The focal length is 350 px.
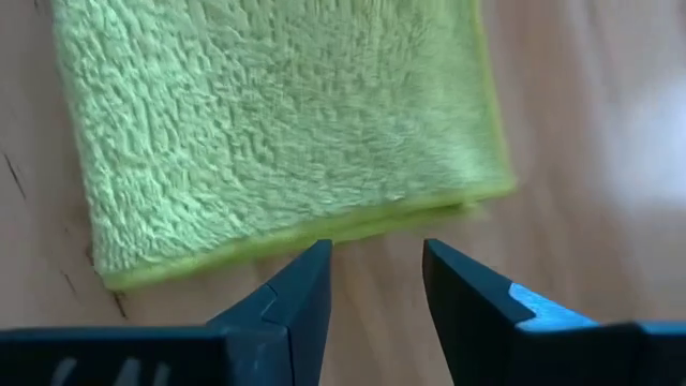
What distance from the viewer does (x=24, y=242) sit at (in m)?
0.127

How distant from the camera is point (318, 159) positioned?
5.49 inches

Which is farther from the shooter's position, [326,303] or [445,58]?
[445,58]

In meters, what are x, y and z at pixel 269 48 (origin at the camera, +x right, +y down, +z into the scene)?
(-0.030, -0.057, 0.136)

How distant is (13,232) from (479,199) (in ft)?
0.600

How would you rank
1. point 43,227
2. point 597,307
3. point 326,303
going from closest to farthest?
point 326,303
point 43,227
point 597,307

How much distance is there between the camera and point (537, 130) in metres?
0.157

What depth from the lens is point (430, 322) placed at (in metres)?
0.149

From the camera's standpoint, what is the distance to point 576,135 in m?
0.159

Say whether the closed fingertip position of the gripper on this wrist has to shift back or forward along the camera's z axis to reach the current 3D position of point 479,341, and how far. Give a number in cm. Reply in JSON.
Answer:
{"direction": "back", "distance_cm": 3.8}

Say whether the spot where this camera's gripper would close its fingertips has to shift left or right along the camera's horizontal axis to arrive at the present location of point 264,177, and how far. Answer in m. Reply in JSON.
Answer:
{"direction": "left", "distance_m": 0.043}

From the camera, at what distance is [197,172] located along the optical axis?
0.433 feet

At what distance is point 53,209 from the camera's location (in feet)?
0.423

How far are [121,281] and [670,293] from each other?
24.1cm

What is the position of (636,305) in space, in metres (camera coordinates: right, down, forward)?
(0.136, 0.052, 0.163)

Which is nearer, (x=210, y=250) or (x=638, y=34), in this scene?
(x=210, y=250)

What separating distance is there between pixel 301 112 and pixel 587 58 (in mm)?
135

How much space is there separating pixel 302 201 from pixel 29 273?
10.4 centimetres

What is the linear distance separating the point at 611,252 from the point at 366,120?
0.130 metres

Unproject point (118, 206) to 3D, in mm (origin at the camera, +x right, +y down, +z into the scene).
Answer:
(-83, 4, 126)

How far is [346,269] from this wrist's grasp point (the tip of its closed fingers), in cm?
3.9

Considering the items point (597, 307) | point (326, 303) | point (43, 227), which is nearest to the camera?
point (326, 303)

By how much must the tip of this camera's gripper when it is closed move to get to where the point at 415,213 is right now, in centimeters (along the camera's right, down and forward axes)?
(1.8, -1.0, 3.9)

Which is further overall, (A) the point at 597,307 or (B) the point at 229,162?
(A) the point at 597,307

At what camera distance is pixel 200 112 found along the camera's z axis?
133 mm

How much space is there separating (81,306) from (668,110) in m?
0.270

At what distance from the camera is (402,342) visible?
0.147 m
